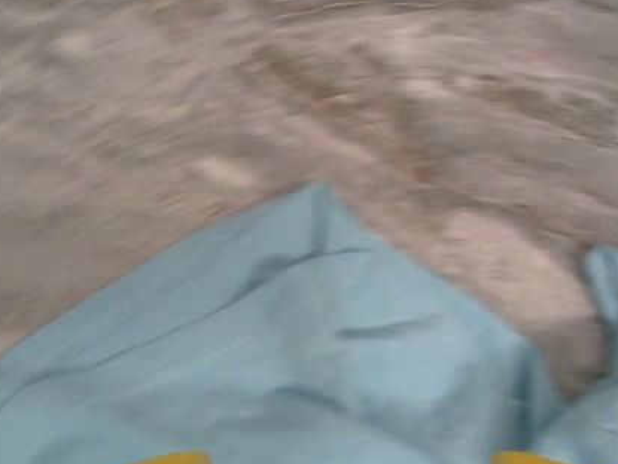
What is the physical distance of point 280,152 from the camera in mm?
343

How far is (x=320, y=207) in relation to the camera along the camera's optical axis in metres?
0.331

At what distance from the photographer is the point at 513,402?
0.990 ft

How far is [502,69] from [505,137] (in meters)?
0.061

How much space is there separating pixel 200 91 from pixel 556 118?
9.75 inches

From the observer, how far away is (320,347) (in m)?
0.297

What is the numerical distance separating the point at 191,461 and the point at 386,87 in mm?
334

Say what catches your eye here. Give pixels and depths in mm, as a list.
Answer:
- shirt (335, 384): 288 mm

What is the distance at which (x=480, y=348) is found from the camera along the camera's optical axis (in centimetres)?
31.4

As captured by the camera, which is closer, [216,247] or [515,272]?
[216,247]

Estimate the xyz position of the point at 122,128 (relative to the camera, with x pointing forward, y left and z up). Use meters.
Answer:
(0.325, 0.100, 0.056)

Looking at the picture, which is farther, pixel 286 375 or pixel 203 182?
pixel 203 182

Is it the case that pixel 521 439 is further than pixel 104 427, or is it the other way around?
pixel 521 439

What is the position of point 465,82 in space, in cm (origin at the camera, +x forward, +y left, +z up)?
(40.5, -10.9, 10.3)

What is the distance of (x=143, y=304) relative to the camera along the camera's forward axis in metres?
0.287

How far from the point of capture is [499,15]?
44.4 centimetres

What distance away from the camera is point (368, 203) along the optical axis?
34.2 centimetres

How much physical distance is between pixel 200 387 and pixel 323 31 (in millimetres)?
244
